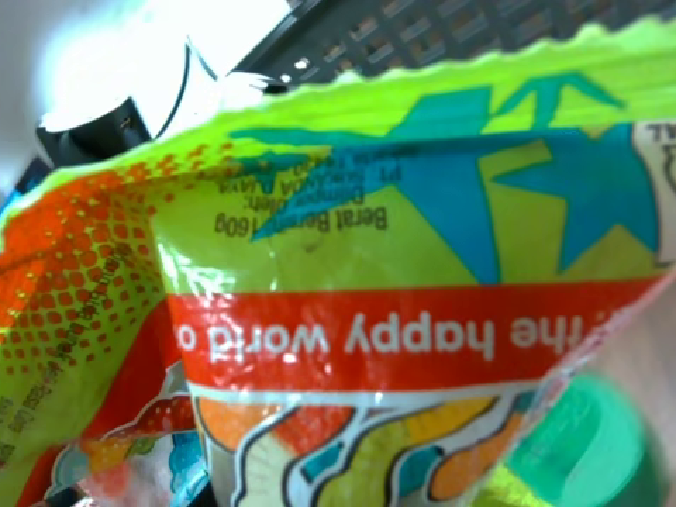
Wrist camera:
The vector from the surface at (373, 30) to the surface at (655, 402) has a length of 0.319 meters.
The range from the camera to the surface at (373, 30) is 0.369 meters.
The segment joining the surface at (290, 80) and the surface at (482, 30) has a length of 0.174 meters.
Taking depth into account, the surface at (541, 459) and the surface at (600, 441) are 0.023 meters apart.
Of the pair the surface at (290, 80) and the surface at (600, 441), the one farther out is the surface at (290, 80).
